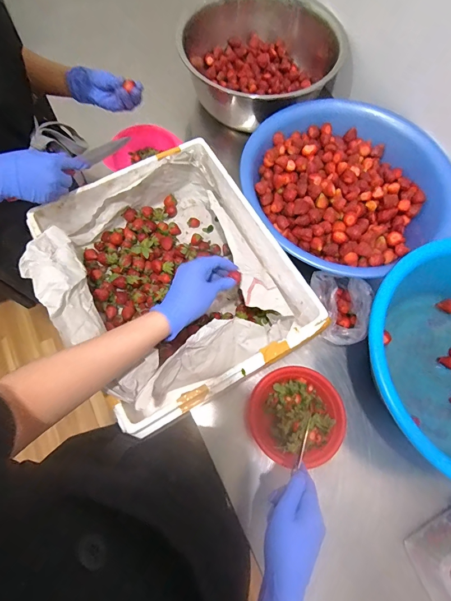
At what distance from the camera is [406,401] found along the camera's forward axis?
2.024 ft

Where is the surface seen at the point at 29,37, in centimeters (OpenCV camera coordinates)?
(-55.5, -74.4, 95.1)

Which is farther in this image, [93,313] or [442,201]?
[442,201]

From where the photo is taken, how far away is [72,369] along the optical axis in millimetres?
387

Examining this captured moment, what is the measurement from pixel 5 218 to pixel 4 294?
35.9 cm

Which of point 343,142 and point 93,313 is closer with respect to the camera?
point 93,313

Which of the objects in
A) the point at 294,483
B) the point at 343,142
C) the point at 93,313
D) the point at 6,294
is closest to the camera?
the point at 294,483

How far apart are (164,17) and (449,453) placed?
1.437 meters

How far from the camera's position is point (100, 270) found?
647 mm

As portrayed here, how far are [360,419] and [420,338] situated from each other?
201 mm

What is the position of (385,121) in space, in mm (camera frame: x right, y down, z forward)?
(331, -370, 696)

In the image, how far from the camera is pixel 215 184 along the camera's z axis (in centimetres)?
64.9

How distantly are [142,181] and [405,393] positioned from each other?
2.063ft

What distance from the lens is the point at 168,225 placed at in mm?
687

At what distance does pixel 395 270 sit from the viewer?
21.70 inches

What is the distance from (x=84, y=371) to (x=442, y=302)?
25.84 inches

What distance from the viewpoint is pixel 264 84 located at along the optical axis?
0.824 m

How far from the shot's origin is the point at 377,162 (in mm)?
709

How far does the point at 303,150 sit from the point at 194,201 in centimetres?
24.6

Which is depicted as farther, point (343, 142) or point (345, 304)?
point (343, 142)

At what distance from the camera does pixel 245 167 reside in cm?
65.9

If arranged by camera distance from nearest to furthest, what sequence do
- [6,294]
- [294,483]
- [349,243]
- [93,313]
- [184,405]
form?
[294,483], [184,405], [93,313], [349,243], [6,294]

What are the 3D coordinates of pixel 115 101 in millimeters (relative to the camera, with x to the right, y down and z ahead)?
(-195, -354, 596)
